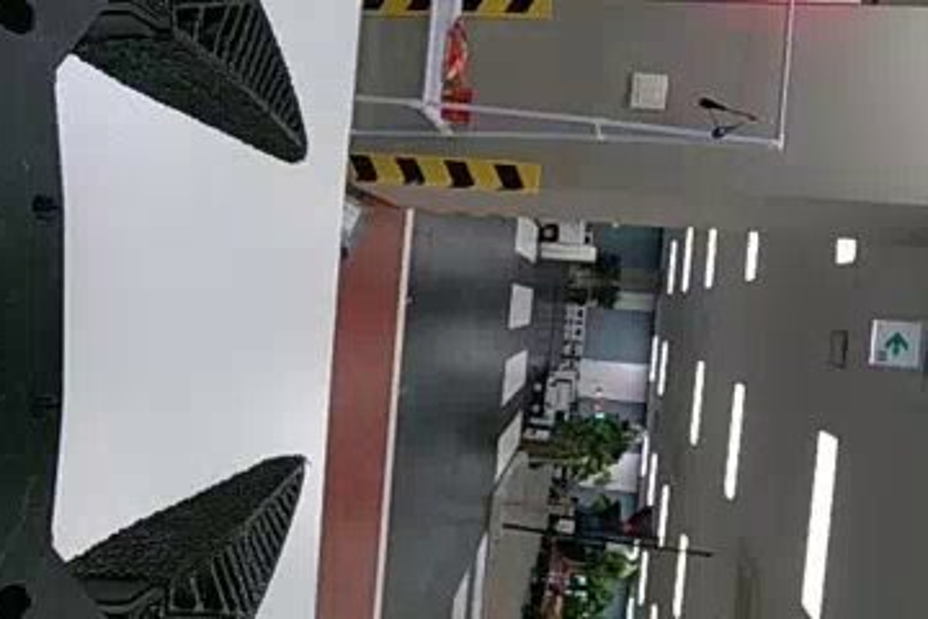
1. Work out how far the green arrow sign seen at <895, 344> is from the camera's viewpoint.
274.8 cm
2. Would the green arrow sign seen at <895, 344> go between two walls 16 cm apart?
no
